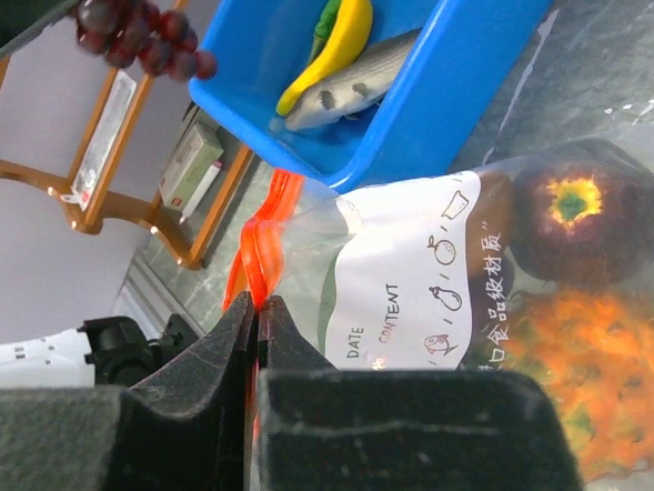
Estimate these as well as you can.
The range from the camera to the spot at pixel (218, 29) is 50 centimeters.
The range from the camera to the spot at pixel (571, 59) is 37 centimeters.
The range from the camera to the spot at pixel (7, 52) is 25 centimeters.
